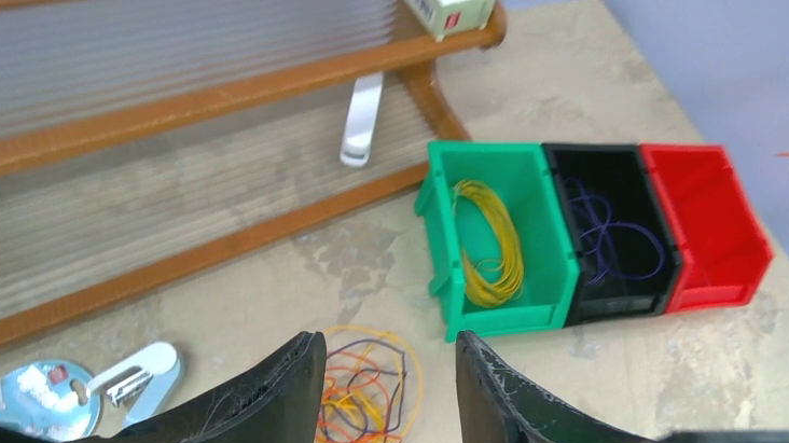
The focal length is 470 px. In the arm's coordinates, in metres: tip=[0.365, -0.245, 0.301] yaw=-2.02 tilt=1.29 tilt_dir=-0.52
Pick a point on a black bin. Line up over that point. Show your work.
Black bin: at (630, 259)
Going straight down, the gripper lands at: (327, 432)
Gap right in the image ≈ 0.312 m
Gap up in the image ≈ 0.184 m
Image right, in the arm's axes = (cos(yaw), sin(yaw)) = (cos(-2.02), sin(-2.02)) = (-0.434, -0.901)
Image up, in the arm's axes = (-sin(yaw), cos(yaw)) = (0.901, -0.434)
Move = gap right * image right + gap up * image up = 0.312 * (-0.434, -0.901) + 0.184 * (0.901, -0.434) = (0.030, -0.361) m
Target = tip + move = (0.365, -0.245) + (0.030, -0.361) = (0.395, -0.606) m
Length of the move = sqrt(0.030^2 + (-0.361)^2) = 0.362 m
Lined up to begin with (within 0.02 m)? 0.362 >= 0.02, so no
